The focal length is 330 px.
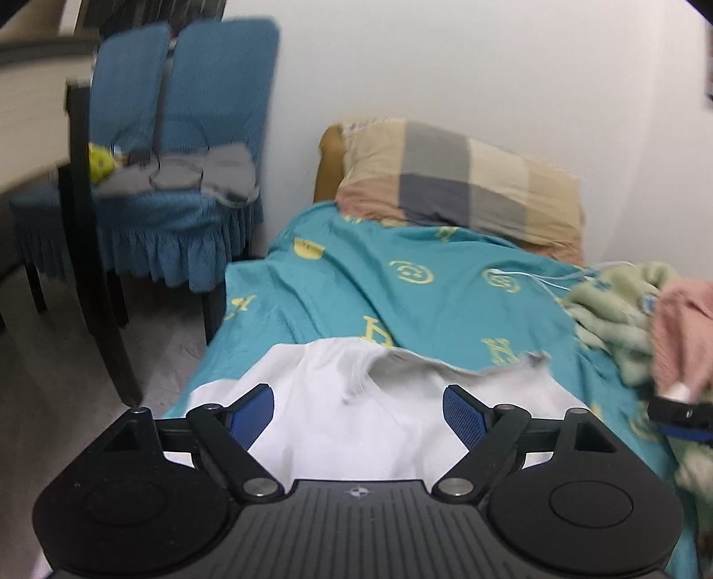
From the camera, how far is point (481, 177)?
717 millimetres

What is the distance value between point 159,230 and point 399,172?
0.57 m

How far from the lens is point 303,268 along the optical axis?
40.4 centimetres

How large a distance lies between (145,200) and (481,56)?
999mm

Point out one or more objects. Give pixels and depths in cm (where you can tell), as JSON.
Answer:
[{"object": "dark table leg", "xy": [102, 285], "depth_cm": 49.7}, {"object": "checked pillow", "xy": [459, 178], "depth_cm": 70.8}, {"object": "teal bedsheet", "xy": [401, 285], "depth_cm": 41.4}, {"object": "white garment", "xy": [352, 428]}]

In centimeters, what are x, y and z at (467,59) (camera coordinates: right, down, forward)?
(32.9, -70.3, 78.8)

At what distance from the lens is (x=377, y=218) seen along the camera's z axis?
2.142 ft

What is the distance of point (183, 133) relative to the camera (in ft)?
2.82

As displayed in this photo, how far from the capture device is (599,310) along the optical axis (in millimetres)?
516

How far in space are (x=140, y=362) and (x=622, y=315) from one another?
42.07 inches

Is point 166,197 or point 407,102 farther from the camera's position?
point 407,102

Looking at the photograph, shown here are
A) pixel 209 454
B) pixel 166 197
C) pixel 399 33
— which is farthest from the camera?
pixel 399 33

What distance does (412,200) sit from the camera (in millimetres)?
676

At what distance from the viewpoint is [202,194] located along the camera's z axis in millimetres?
635

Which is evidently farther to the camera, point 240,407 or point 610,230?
point 610,230

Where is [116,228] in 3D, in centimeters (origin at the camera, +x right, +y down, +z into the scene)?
(-58.5, -16.0, 65.1)

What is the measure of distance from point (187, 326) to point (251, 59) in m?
0.82

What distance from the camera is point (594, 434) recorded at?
69 mm
